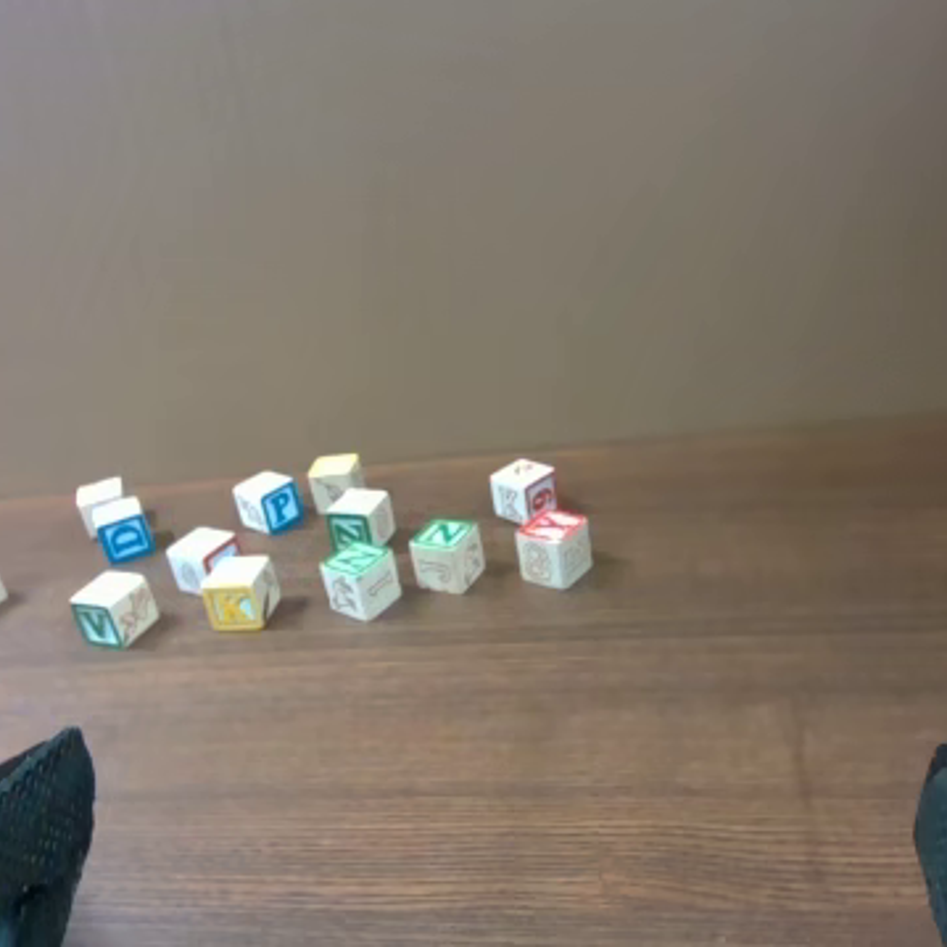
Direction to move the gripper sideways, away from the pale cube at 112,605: right.
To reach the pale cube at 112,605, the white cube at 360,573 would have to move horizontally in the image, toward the left.
